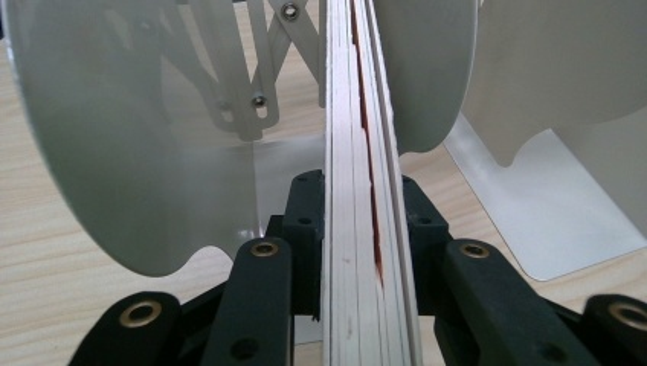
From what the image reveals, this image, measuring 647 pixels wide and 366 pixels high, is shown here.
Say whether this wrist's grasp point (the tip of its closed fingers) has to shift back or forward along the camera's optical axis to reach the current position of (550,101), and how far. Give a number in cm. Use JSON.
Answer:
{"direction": "forward", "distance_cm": 5.1}

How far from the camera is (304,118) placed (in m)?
0.256

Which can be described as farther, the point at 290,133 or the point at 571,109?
the point at 290,133

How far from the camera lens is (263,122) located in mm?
227

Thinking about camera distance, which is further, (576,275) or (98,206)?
(576,275)

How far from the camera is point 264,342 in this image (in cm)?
4.8

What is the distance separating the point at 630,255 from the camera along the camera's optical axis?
200mm

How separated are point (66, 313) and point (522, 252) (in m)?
0.263

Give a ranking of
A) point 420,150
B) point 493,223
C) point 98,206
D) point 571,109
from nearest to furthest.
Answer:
point 98,206 < point 420,150 < point 571,109 < point 493,223

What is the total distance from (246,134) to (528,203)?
7.68 inches

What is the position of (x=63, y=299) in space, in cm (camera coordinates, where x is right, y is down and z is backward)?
(-14.5, 6.5, -18.3)

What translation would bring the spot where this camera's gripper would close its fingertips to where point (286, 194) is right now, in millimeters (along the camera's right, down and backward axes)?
(-34, 0, -106)

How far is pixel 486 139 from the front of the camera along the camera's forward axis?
0.713ft

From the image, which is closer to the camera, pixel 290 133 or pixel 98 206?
pixel 98 206

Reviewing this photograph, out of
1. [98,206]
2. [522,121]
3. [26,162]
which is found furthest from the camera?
[26,162]

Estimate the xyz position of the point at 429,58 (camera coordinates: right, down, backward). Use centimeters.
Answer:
(3.5, -4.1, -10.8)

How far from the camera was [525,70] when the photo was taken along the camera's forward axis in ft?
0.571

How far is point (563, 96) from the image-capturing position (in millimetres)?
157

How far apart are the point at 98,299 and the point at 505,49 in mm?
266

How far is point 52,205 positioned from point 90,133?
21.1 centimetres

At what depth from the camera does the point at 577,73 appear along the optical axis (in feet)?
0.482

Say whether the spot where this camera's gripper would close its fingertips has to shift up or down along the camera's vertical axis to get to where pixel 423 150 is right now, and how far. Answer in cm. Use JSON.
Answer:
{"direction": "up", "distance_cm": 2.0}

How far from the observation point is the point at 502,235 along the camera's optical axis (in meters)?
0.205

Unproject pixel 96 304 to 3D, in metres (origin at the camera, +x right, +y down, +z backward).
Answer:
(-0.125, 0.067, -0.182)

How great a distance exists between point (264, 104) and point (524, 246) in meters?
0.185

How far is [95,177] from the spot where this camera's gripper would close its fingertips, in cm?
7.6

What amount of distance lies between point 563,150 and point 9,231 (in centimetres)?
37.6
